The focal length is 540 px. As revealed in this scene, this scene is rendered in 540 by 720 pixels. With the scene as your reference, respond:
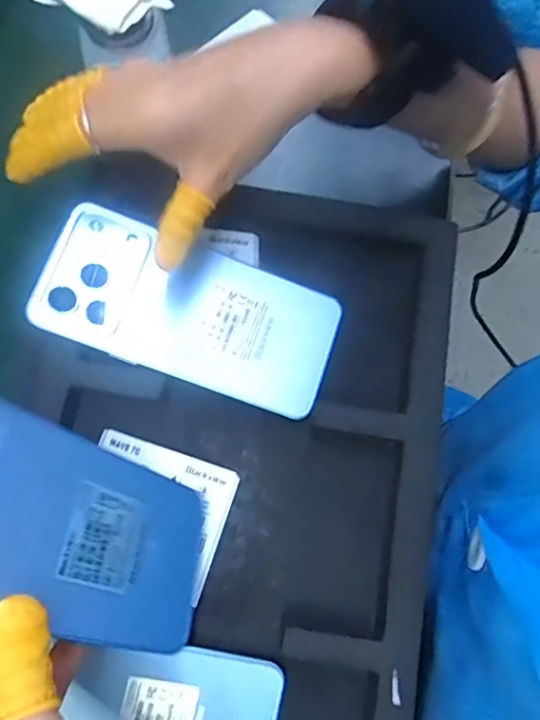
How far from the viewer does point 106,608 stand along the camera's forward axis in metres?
0.219

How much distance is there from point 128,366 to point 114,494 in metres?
0.079

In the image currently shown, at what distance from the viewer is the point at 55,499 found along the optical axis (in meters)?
0.214

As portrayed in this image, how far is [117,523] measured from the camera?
0.235 meters

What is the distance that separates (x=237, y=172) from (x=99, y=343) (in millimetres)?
115

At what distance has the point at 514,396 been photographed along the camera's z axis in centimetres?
29.1

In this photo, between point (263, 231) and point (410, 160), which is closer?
point (263, 231)

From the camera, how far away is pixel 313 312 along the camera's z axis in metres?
0.311

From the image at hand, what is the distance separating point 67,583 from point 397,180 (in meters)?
0.328

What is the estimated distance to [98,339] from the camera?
28.7cm

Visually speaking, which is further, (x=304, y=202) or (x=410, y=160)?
(x=410, y=160)

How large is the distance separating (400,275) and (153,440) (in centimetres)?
17.2

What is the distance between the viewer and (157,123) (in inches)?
9.34

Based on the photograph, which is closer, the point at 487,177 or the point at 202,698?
the point at 202,698

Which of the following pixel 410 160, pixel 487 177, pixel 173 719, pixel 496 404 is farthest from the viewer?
pixel 410 160

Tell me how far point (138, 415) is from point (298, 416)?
0.291 ft

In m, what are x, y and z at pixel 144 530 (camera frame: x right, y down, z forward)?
(-0.057, 0.078, 0.246)

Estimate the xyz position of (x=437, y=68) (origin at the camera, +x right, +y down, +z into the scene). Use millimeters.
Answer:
(72, -125, 230)

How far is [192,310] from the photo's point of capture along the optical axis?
0.986 feet

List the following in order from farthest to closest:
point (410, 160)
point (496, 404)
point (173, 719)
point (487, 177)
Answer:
1. point (410, 160)
2. point (487, 177)
3. point (496, 404)
4. point (173, 719)

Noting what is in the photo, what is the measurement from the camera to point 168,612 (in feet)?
0.807

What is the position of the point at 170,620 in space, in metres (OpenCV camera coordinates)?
(-0.045, 0.119, 0.245)

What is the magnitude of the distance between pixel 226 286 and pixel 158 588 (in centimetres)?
16.1
